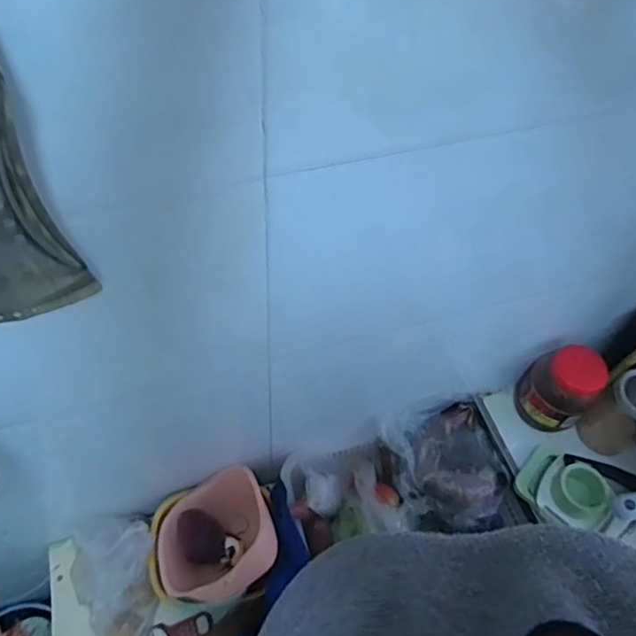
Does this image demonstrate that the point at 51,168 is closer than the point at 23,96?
No

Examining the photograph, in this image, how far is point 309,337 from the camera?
91.5cm

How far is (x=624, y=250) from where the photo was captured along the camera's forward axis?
796 millimetres

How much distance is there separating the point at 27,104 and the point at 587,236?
2.397 feet

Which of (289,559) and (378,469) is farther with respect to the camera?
(378,469)

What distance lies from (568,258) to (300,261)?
0.39 metres

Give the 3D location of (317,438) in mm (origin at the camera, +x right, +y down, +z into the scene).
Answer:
(-2, 198, 937)

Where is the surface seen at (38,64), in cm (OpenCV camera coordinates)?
(-15.9, -14.4, 30.4)

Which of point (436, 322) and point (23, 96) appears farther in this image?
point (436, 322)

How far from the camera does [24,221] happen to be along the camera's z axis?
14.05 inches

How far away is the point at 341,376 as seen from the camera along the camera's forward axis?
944 mm

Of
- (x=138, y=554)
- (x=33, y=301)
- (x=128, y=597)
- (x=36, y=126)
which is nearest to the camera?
(x=36, y=126)

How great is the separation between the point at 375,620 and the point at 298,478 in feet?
2.25

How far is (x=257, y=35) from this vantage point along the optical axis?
0.34 m

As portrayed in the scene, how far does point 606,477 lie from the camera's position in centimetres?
92.8

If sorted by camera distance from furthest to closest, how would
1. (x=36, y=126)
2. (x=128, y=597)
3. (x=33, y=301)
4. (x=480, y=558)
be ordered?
(x=128, y=597) > (x=33, y=301) > (x=36, y=126) > (x=480, y=558)

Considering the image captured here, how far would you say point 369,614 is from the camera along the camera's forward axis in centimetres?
24.5

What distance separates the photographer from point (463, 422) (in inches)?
38.52

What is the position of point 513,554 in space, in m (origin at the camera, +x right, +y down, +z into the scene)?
(0.095, 0.115, 0.287)

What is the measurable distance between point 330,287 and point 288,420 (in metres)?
0.22

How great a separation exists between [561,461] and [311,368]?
16.41 inches

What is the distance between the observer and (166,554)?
84.9cm

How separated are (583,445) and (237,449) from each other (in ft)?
1.88
